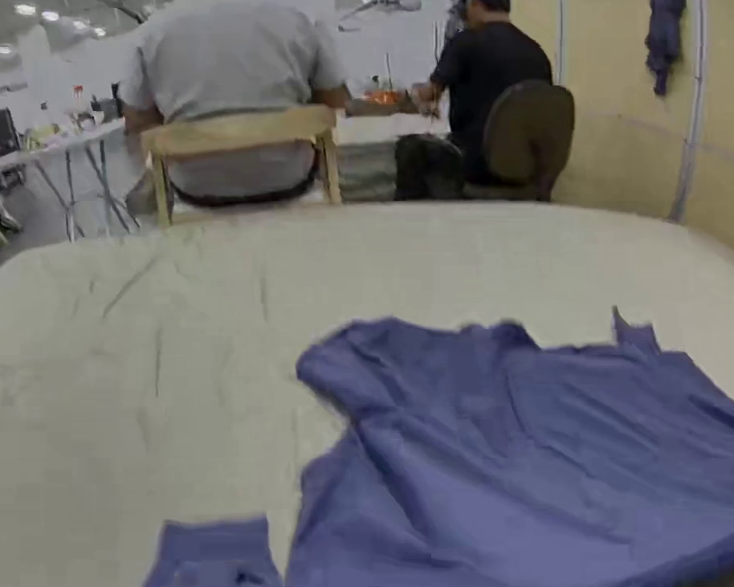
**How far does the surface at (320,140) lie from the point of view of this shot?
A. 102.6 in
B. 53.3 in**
B

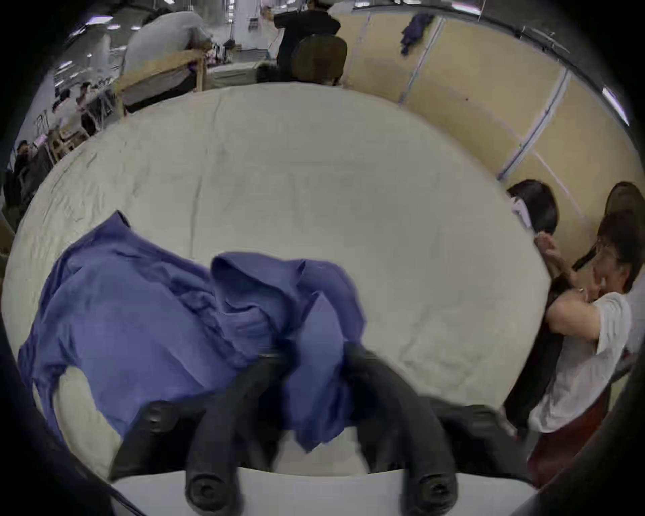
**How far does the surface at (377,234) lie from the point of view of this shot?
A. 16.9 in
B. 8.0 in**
B

